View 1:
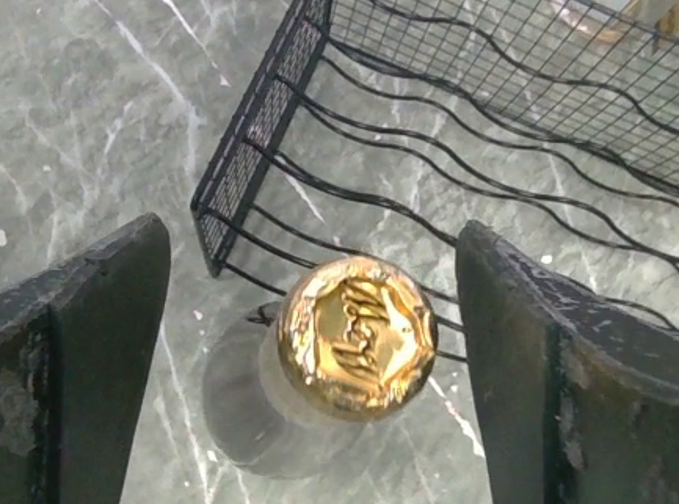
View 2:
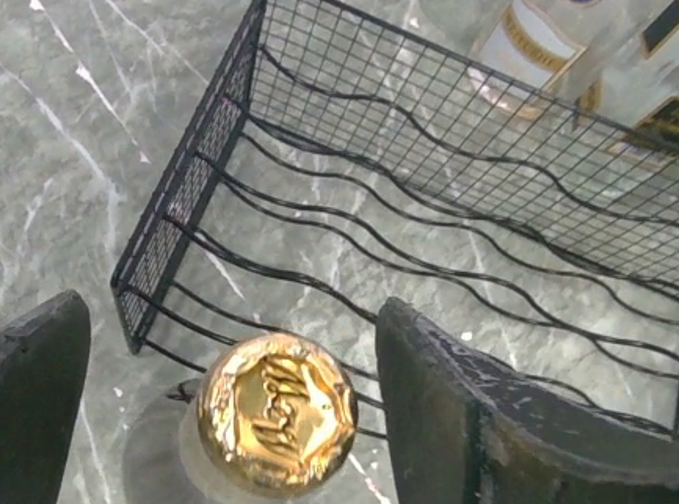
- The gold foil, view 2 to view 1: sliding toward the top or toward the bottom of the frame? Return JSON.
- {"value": "toward the top"}
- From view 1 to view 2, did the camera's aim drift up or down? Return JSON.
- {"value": "up"}
